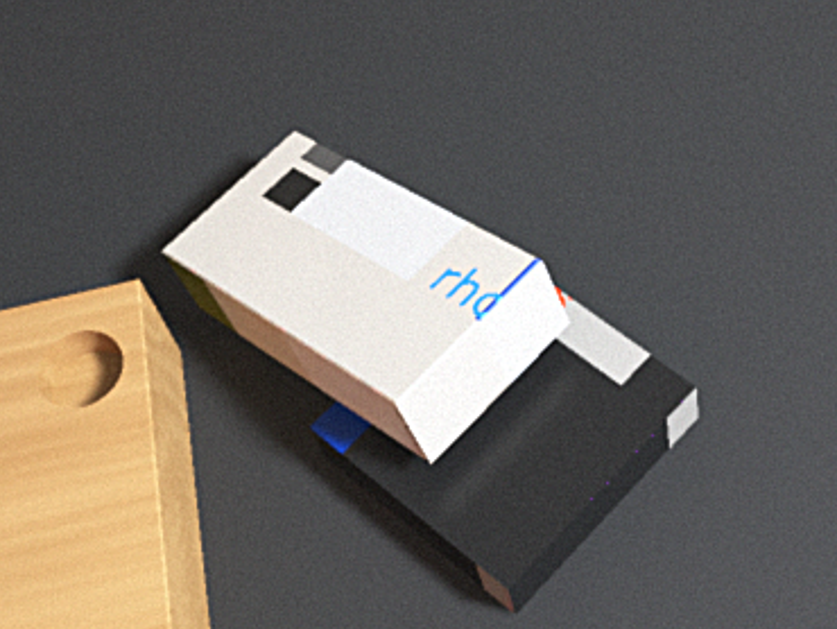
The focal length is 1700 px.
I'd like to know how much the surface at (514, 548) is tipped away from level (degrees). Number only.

0

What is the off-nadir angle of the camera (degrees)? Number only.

33

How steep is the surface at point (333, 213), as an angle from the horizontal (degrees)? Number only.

15

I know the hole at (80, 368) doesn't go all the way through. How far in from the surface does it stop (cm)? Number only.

1.0

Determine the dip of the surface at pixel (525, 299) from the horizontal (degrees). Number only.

75

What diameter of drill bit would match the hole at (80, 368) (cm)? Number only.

2.1

